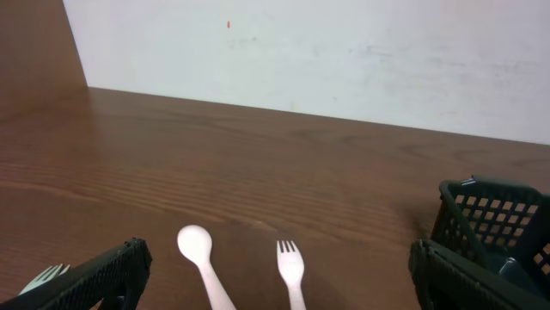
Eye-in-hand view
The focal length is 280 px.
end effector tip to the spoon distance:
22.7 cm
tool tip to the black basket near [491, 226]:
30.4 cm
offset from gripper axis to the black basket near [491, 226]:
22.7 cm to the right; 12.4 cm down
